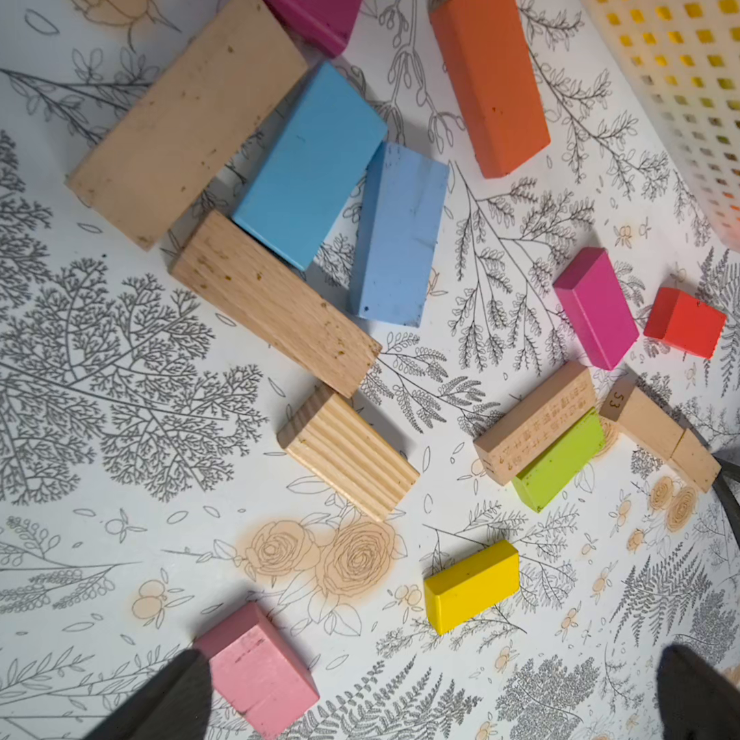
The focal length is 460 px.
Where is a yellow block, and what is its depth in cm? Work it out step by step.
Position in the image: (482, 581)
Edge pixels: (426, 610), (519, 563)
Apparent span = sqrt((519 - 426)**2 + (610 - 563)**2) = 104 px
Physical span ~ 6.0 cm
Distance = focal length * physical span / apparent span = 460 * 6.0 / 104 = 26.5 cm
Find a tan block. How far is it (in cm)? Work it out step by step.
Position in the image: (560, 401)
Edge pixels: (485, 467), (589, 375)
Apparent span = sqrt((589 - 485)**2 + (467 - 375)**2) = 139 px
Physical span ~ 7.7 cm
Distance = focal length * physical span / apparent span = 460 * 7.7 / 139 = 25.5 cm
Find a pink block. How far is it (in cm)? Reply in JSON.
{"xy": [259, 672], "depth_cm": 20.1}
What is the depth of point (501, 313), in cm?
23.0
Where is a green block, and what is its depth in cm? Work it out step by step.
Position in the image: (565, 458)
Edge pixels: (522, 500), (600, 421)
Apparent span = sqrt((600 - 522)**2 + (500 - 421)**2) = 111 px
Physical span ~ 6.4 cm
Distance = focal length * physical span / apparent span = 460 * 6.4 / 111 = 26.5 cm
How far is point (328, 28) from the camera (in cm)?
14.5
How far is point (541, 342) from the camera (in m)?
0.250
